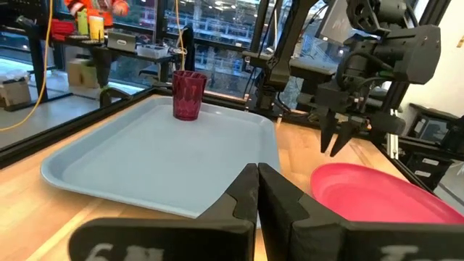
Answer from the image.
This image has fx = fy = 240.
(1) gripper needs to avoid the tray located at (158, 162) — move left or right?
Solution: right
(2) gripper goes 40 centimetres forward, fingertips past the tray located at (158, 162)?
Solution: Yes.
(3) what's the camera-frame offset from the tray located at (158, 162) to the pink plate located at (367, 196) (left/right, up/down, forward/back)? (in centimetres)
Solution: right: 39.6, down: 6.8 and forward: 2.4
